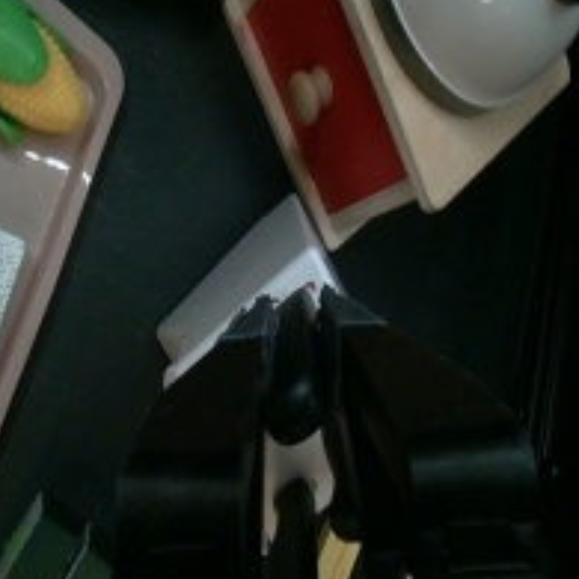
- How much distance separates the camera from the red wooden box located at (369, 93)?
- 10.0 inches
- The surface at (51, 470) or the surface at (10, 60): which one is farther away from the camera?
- the surface at (51, 470)
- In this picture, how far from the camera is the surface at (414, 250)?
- 14.8 inches
